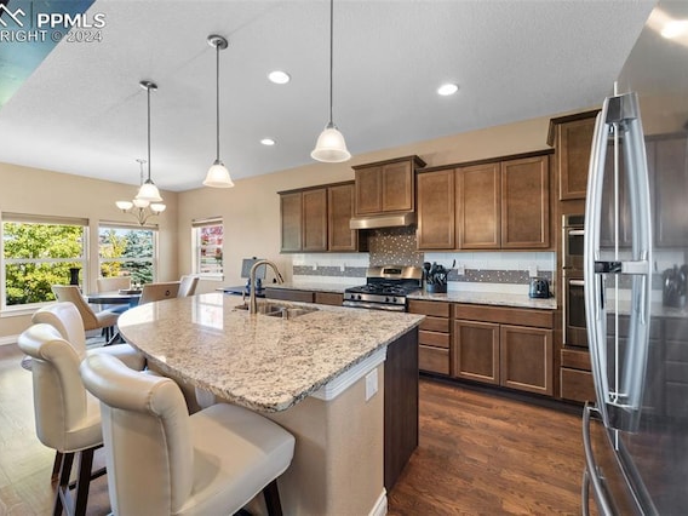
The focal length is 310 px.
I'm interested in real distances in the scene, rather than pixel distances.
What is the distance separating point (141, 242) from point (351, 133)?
197 inches

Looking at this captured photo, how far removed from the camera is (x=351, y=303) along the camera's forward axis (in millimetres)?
3700

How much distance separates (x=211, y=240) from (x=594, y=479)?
6551 mm

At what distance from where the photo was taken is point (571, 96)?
2.80 m

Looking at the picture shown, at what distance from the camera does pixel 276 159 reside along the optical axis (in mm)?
4620

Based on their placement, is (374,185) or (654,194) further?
(374,185)

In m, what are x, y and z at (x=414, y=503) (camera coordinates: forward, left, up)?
(1.66, -0.37, -1.30)

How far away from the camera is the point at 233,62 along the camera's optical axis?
7.49 feet

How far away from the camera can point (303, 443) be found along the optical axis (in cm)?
120

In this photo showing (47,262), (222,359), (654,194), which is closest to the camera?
(654,194)

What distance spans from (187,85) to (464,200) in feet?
9.31

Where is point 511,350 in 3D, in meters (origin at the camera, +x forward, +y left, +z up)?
(2.83, -1.51, -0.84)

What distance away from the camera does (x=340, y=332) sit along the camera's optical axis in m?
1.56

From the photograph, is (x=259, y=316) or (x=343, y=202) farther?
(x=343, y=202)

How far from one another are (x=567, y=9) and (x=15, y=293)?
7.23m

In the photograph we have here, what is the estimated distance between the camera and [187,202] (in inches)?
260

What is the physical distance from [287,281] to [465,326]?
120 inches

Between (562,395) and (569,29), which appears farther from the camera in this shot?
(562,395)

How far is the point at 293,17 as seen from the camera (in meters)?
1.86

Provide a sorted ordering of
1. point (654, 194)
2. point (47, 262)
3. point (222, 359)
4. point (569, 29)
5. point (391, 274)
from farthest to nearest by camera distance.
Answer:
1. point (47, 262)
2. point (391, 274)
3. point (569, 29)
4. point (222, 359)
5. point (654, 194)

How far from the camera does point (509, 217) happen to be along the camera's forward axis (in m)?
3.12

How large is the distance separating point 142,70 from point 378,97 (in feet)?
6.30

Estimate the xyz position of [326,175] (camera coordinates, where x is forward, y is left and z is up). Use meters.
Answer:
(4.74, 0.27, 1.27)
